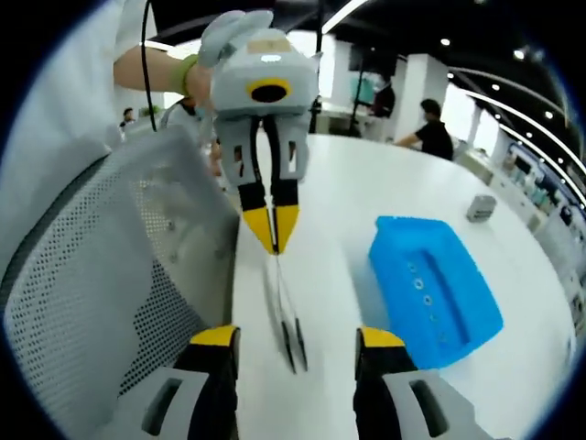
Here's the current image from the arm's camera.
From this vantage point, how far off is the blue container seen at 434,288, in cm? Answer in JSON. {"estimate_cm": 18.9}
What's the z-distance of the tweezers seen at 287,338 from the camera, in cm? Answer in JSON. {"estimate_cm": 14.9}
What's the z-distance of the spot at 156,186 from the camera, in cm? Answer in JSON. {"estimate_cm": 16.2}
How far into the scene is the spot at 250,83, counting from the camera, in cm? Answer in JSON. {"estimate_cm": 8.9}
What's the z-distance of the spot at 398,112 from the camera, in cm? Answer in JSON. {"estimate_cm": 301.5}
What distance is the spot at 240,286 from the camera at, in cm? Answer in JSON. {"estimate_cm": 18.5}
